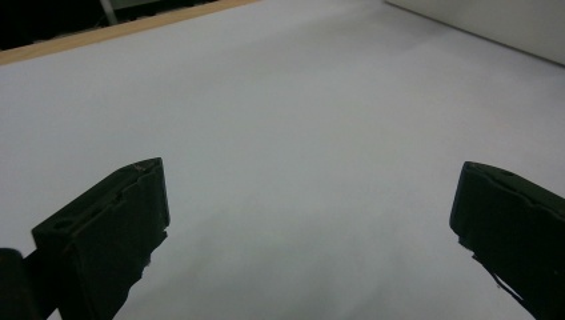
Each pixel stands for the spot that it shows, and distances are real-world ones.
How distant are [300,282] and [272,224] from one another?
37mm

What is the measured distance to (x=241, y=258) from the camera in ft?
0.52

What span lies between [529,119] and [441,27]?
182 millimetres

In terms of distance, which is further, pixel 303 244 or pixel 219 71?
pixel 219 71

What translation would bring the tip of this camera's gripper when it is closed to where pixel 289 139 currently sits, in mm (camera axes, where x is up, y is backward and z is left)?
(23, -108, 4)

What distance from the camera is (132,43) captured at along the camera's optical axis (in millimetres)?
333

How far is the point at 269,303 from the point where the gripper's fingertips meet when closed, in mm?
71

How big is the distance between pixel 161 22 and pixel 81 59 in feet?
0.51

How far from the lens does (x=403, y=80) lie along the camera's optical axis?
0.28 metres

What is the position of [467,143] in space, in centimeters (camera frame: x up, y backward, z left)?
(1.3, -21.9, -14.0)

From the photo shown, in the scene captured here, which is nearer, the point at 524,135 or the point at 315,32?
the point at 524,135

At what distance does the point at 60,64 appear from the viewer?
299 millimetres

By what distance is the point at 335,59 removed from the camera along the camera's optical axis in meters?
0.31

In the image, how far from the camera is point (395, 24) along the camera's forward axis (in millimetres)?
368

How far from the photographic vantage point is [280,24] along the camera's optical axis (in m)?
0.37

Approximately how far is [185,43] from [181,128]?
153 mm

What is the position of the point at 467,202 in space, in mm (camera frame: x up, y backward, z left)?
(-12, -82, -53)

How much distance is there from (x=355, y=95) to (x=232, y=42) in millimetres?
163

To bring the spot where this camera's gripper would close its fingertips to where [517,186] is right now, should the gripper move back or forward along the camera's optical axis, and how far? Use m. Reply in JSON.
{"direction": "back", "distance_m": 0.042}

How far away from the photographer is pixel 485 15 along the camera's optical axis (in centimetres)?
32.5

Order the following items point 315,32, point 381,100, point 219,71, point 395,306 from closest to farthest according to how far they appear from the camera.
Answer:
1. point 395,306
2. point 381,100
3. point 219,71
4. point 315,32

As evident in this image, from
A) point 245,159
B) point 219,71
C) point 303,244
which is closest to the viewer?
point 303,244

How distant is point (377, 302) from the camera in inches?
5.61

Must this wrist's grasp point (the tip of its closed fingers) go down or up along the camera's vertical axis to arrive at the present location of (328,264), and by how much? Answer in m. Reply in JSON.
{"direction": "down", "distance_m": 0.049}

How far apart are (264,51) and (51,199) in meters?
0.24

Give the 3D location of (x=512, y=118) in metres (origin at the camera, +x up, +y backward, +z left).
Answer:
(0.035, -0.241, -0.193)

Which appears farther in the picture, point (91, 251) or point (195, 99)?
point (195, 99)
